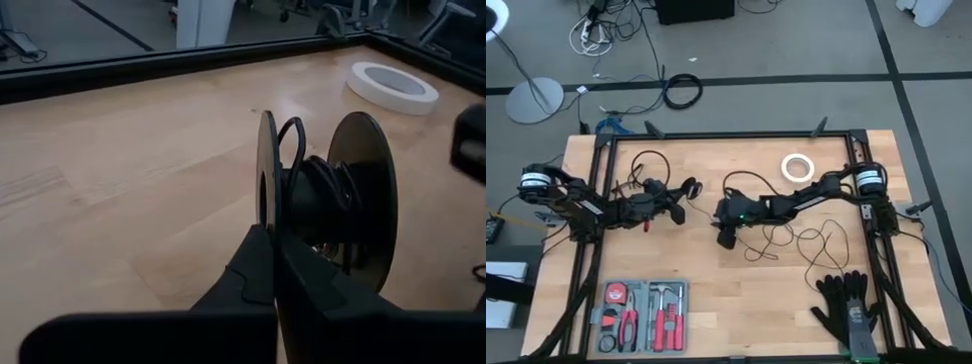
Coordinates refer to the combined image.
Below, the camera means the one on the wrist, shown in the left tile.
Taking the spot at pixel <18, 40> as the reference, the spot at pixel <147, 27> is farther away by 29.3 inches.
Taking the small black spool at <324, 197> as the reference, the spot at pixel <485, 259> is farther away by 4.0 inches.
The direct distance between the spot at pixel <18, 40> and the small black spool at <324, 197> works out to 104.0 inches.
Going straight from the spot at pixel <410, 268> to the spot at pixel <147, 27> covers 123.7 inches.
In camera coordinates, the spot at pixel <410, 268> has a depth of 7.9 inches.
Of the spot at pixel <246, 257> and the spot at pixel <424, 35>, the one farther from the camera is the spot at pixel <424, 35>.
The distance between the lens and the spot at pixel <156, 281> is 6.2 inches.
